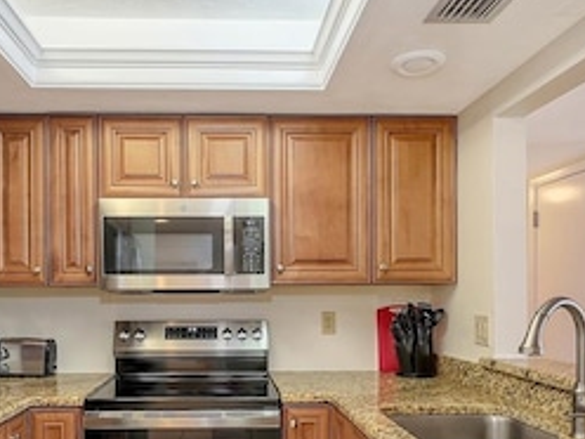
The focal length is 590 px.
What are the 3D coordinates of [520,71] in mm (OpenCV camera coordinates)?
(806, -510, 2297)

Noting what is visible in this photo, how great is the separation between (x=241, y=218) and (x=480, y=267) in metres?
1.04

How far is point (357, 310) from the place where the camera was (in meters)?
2.97

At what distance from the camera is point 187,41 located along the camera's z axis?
2.44 meters

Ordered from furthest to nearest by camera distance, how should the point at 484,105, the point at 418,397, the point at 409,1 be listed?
the point at 484,105 > the point at 418,397 > the point at 409,1

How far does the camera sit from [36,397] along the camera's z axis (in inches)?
83.4

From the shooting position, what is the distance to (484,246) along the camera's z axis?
99.4 inches

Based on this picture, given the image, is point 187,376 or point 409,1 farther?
point 187,376

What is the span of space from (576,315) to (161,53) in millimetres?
1659

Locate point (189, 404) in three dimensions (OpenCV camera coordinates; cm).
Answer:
(-40, 72, 216)

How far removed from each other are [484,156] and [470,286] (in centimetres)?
55

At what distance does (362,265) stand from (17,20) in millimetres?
1687

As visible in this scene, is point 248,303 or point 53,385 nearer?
point 53,385

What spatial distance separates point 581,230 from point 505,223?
2.32 meters

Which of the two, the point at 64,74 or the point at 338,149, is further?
the point at 338,149

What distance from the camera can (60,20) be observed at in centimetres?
239

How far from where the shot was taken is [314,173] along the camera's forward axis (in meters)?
2.73

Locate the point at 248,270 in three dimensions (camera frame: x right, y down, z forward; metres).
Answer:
(-0.20, 0.24, 2.56)

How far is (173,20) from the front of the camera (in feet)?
8.00

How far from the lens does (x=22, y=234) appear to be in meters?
2.53

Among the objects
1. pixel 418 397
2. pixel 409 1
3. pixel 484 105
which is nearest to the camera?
pixel 409 1

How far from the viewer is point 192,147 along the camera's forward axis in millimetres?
2661

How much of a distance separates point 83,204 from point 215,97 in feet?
2.48
